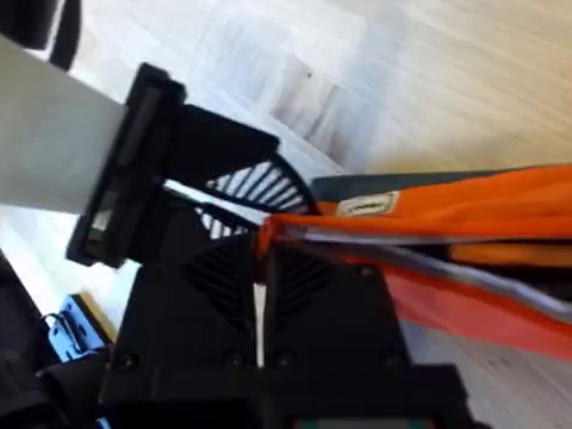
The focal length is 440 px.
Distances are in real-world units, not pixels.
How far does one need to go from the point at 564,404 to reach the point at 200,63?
14.18 inches

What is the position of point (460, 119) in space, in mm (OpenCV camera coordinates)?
(109, -60, 282)

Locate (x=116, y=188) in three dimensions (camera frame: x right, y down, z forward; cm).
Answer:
(-8.1, -1.2, 20.3)

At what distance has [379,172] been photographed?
1.008 ft

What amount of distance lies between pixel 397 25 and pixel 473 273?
0.606ft

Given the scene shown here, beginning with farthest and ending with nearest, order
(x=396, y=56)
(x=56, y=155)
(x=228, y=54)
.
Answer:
(x=228, y=54) > (x=396, y=56) > (x=56, y=155)

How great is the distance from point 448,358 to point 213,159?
194 mm

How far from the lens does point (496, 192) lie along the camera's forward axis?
21.1 centimetres

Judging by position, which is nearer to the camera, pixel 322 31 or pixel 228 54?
pixel 322 31

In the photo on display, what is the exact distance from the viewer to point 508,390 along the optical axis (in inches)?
10.55

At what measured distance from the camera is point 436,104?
0.289 metres

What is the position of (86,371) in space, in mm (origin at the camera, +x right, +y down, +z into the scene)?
(-187, 147, 399)

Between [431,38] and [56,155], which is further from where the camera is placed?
[431,38]

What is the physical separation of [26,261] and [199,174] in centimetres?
43.1

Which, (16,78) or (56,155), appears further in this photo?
(56,155)

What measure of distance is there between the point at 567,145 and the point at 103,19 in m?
0.450

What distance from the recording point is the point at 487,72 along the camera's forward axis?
0.903 feet

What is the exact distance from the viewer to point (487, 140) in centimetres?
27.4

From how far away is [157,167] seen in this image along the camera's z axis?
0.207m

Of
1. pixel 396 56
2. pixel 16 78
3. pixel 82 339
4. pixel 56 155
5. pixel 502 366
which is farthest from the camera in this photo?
pixel 82 339

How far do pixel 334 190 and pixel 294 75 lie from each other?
102mm

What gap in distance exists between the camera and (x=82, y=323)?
0.457m

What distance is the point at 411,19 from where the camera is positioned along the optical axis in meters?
0.297
